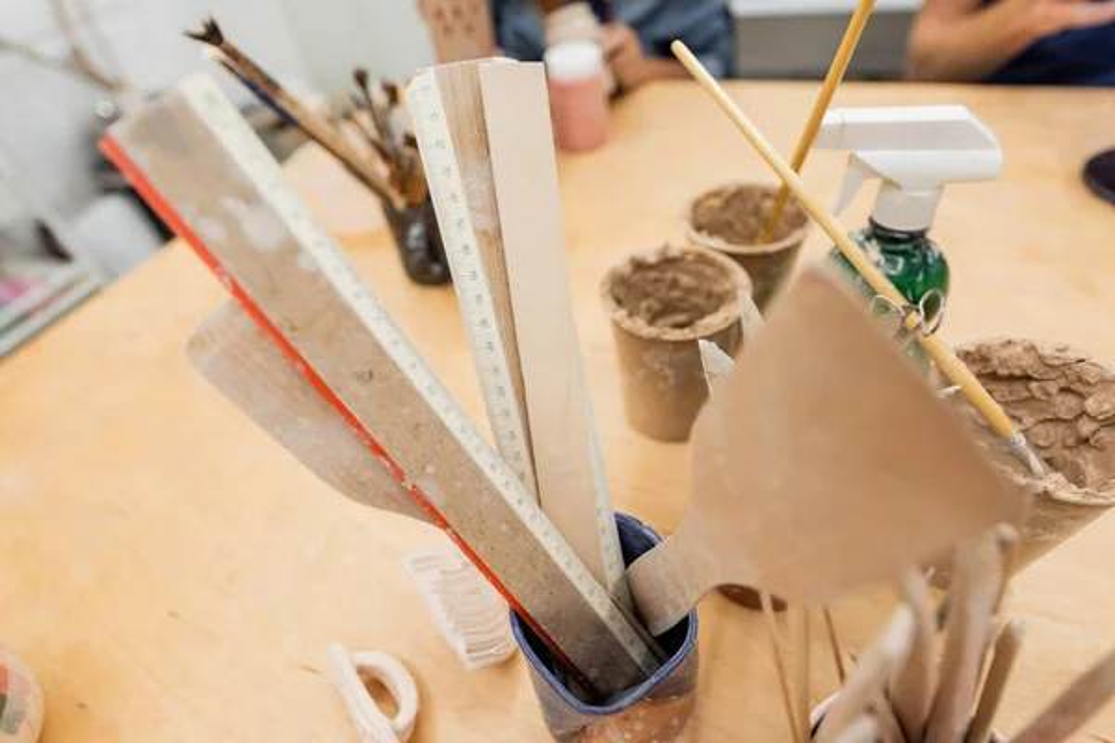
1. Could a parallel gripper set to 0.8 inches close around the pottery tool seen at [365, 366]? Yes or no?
no
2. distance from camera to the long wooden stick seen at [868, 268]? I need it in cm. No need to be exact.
Around 40 centimetres.
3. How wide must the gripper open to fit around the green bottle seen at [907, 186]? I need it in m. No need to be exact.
About 0.08 metres.
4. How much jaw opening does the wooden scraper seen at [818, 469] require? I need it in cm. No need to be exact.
11 centimetres wide.
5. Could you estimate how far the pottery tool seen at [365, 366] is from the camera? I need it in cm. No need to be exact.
33 centimetres.
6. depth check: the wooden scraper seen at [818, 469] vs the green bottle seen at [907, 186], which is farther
Farther: the green bottle
